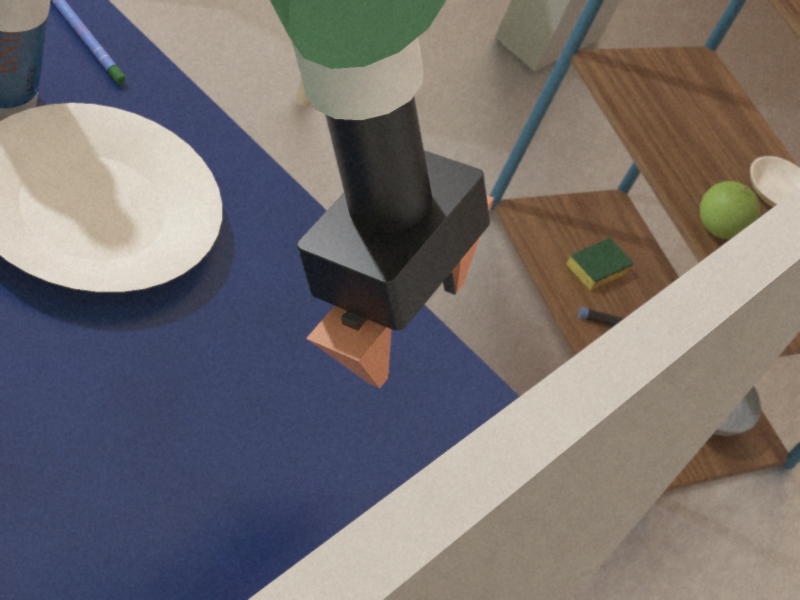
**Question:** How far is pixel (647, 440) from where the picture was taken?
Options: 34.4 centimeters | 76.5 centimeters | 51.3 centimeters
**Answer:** 51.3 centimeters

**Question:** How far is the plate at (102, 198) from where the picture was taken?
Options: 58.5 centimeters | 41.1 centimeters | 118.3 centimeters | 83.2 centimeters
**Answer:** 83.2 centimeters

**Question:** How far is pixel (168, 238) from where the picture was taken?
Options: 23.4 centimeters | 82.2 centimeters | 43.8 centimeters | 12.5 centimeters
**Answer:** 82.2 centimeters

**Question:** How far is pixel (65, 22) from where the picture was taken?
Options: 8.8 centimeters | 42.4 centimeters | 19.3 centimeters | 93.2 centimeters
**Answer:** 93.2 centimeters

